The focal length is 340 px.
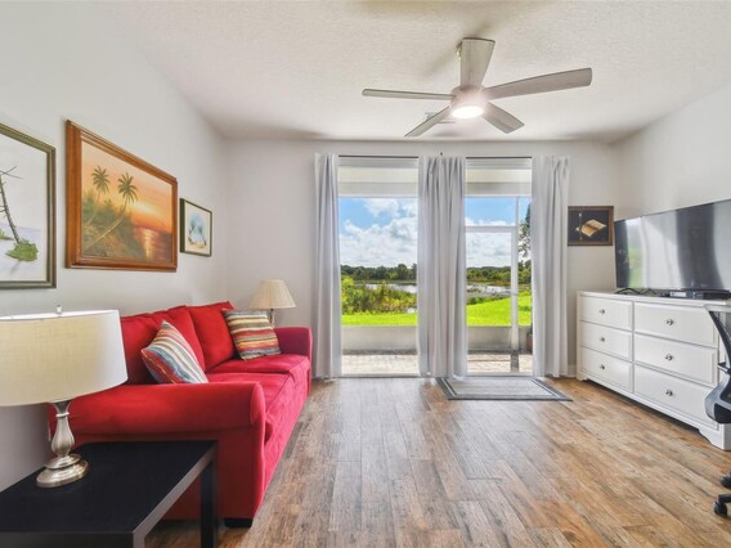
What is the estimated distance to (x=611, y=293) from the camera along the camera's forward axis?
346 centimetres

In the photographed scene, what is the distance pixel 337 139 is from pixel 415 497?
3.52 m

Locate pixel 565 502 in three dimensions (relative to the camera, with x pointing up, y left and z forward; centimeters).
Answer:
(-120, -106, 180)

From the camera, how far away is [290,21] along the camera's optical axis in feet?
6.92

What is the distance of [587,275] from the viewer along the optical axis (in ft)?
13.2

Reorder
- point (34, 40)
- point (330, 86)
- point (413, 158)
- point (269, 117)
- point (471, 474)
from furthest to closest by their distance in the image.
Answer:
point (413, 158), point (269, 117), point (330, 86), point (471, 474), point (34, 40)

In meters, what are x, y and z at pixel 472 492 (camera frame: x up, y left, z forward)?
(-1.20, -0.59, 1.88)

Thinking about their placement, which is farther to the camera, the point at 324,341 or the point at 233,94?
the point at 324,341

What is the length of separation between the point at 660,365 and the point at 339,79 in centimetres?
351

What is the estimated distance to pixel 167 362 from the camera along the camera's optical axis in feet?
5.89

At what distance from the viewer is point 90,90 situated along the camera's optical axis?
6.42 feet

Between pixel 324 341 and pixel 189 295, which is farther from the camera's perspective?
pixel 324 341

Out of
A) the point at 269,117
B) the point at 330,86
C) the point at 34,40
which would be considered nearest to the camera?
the point at 34,40

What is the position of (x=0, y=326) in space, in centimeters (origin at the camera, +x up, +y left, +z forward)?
(-16, 110, 106)

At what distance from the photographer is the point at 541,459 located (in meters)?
2.21

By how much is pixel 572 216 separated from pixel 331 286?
2.93 metres

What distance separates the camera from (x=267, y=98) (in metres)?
3.03

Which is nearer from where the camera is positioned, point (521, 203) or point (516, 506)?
point (516, 506)

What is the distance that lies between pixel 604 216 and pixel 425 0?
3332mm

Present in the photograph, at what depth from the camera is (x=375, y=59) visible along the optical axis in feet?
8.12

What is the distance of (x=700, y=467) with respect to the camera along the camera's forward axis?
83.1 inches

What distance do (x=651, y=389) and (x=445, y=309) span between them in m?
1.92

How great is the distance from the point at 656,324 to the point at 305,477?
3.00 metres
